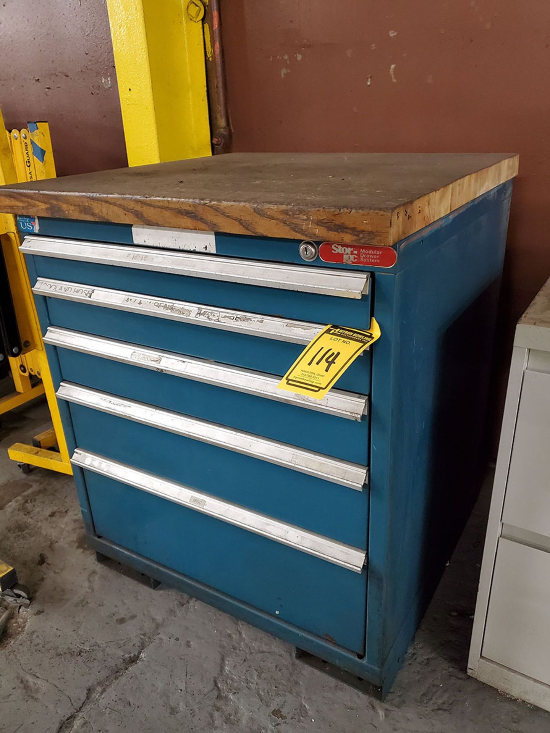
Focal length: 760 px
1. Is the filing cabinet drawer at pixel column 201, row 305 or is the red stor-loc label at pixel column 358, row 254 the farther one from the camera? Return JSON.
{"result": "filing cabinet drawer"}
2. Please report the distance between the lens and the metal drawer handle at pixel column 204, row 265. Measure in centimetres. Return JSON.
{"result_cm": 120.6}
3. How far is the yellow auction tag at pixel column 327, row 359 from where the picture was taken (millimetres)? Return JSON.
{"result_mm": 1065}
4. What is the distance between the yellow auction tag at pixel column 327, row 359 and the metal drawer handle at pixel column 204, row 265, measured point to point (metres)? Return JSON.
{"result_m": 0.276}
